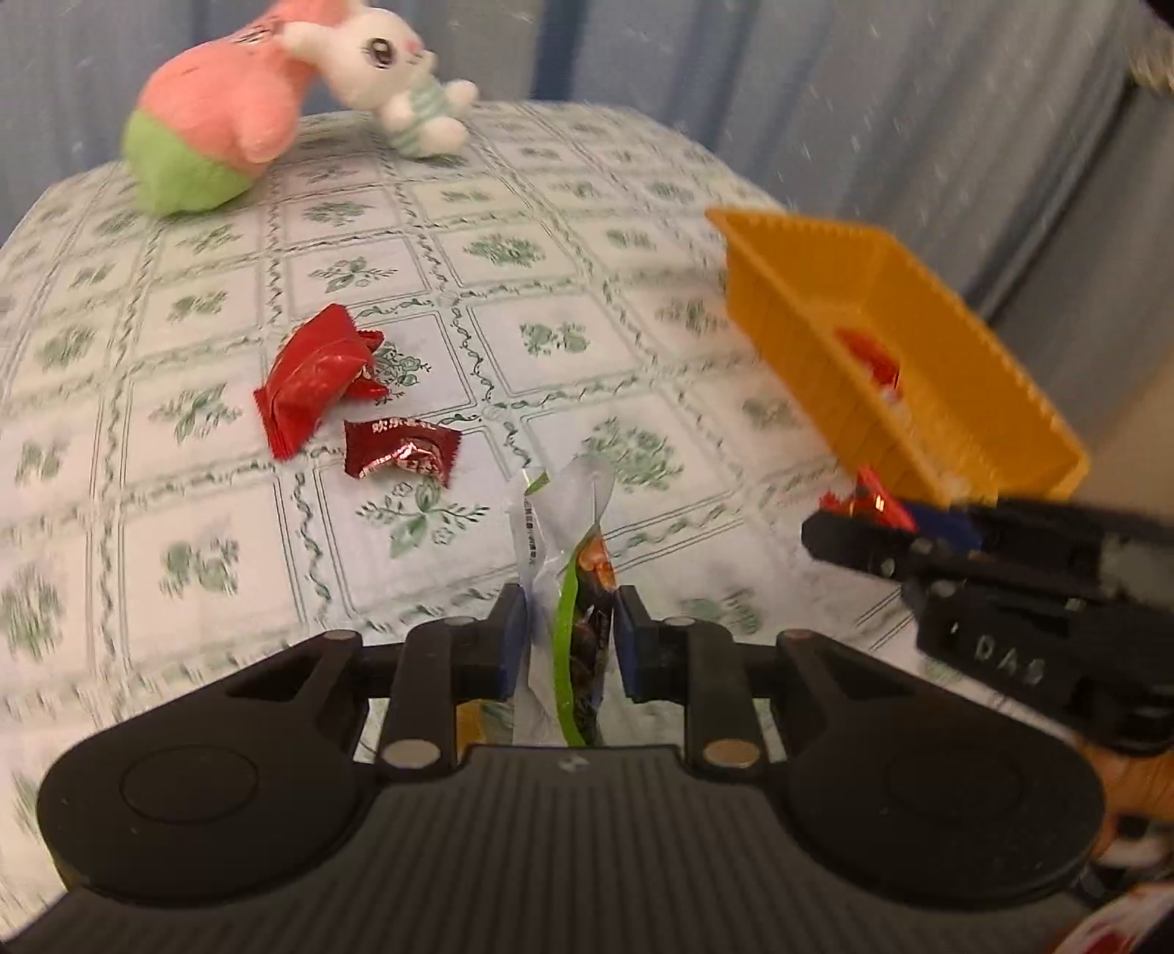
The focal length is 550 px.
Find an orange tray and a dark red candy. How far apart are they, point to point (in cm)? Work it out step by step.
Orange tray: at (972, 428), depth ≈ 33.9 cm
Dark red candy: at (393, 442), depth ≈ 22.5 cm
Difference in the image plane ≈ 38.4 cm
Depth difference = 33.9 - 22.5 = 11.4 cm
Straight-line distance = sqrt(difference in the image plane^2 + depth difference^2) = sqrt(38.4^2 + 11.4^2) = 40.1 cm
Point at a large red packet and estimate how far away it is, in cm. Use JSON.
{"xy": [320, 362], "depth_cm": 21.6}
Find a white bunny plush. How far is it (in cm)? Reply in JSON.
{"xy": [373, 61], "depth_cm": 32.0}
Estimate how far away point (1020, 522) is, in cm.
14.4
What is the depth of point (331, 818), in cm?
4.6
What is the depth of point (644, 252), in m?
0.380
